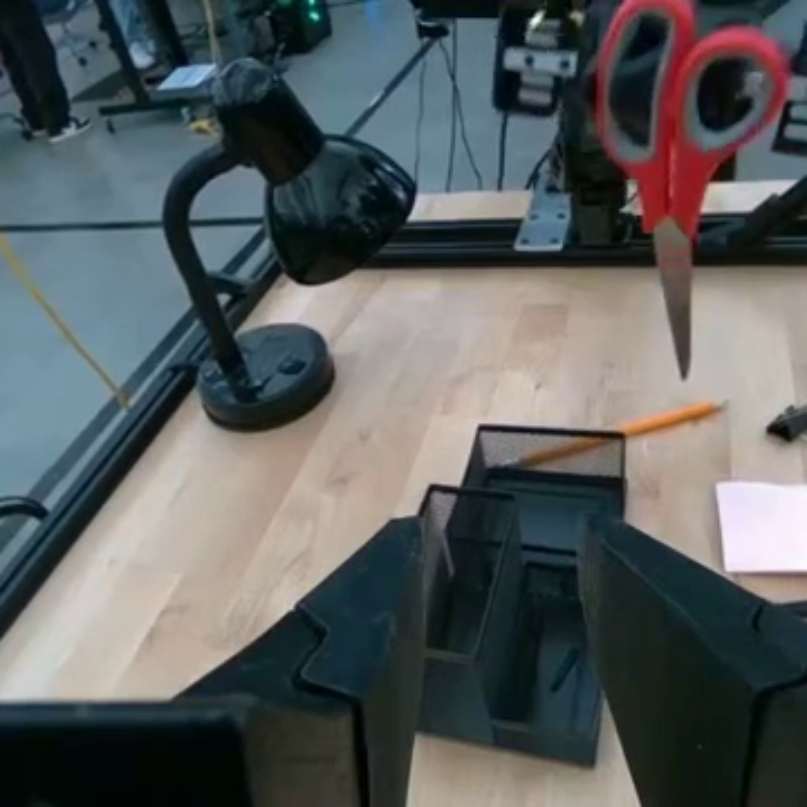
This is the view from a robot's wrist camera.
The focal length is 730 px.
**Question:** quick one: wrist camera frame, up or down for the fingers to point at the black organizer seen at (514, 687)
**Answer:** down

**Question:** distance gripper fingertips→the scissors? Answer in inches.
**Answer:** approximately 9.5 inches

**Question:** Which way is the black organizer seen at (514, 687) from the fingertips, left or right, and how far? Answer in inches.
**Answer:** right by 1.5 inches

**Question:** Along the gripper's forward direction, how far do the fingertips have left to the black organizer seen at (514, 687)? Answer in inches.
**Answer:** approximately 9.3 inches

